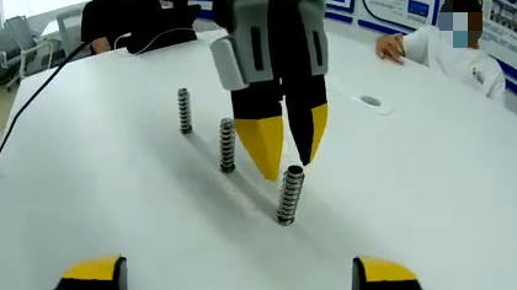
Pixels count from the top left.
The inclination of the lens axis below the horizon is 35 deg.
